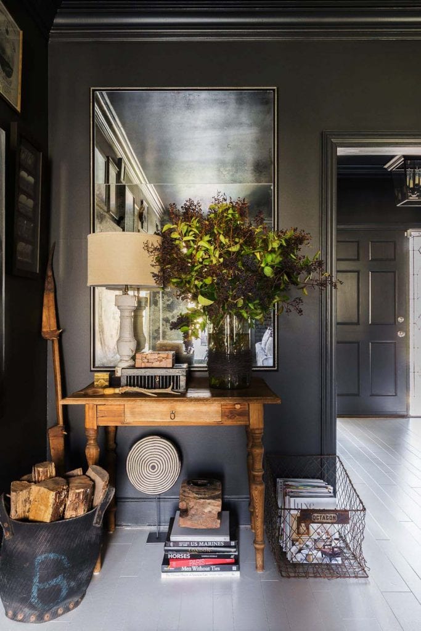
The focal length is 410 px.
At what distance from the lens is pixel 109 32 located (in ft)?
8.07

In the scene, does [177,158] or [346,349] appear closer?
[177,158]

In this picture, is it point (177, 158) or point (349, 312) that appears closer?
point (177, 158)

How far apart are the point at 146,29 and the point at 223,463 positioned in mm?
2629

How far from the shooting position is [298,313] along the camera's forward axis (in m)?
2.48

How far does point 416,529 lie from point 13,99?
10.6 feet

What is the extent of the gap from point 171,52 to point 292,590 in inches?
117

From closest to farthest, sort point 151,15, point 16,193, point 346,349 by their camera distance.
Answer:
point 16,193 < point 151,15 < point 346,349

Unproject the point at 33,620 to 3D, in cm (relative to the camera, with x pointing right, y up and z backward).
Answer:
(-71, -123, -166)

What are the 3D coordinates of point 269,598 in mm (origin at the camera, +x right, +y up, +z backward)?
(259, -1253, -1828)

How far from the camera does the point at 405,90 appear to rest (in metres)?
2.50

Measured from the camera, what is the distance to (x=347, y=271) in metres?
4.93

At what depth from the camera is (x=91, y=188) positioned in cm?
246

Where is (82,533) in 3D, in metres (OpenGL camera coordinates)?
(-0.53, -0.90, -1.70)

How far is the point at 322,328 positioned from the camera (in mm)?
2482

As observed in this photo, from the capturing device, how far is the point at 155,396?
1.97 metres

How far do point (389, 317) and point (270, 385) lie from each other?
10.1 ft

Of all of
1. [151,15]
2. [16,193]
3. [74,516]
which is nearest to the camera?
[74,516]

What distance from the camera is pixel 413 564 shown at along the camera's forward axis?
6.88ft

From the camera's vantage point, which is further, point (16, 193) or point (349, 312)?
point (349, 312)

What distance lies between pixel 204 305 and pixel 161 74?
151cm

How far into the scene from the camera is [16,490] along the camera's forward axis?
1692mm

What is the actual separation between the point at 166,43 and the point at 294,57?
778 mm
